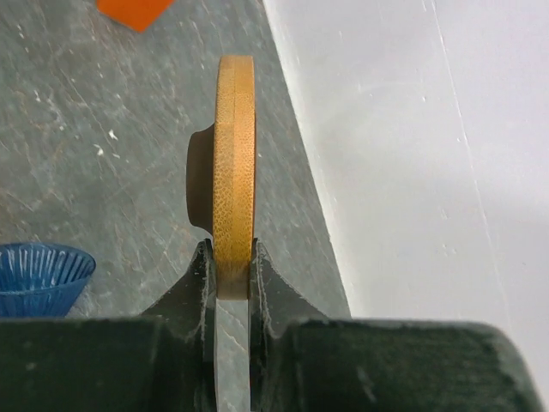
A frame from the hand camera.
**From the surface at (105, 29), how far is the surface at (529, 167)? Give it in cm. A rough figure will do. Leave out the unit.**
55

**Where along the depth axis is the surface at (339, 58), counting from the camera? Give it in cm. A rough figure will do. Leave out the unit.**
61

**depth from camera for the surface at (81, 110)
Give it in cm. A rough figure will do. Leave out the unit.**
35

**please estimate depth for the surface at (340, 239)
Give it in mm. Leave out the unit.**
683

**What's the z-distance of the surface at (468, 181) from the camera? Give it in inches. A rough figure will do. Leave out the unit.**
22

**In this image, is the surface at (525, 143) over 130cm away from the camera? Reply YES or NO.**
NO

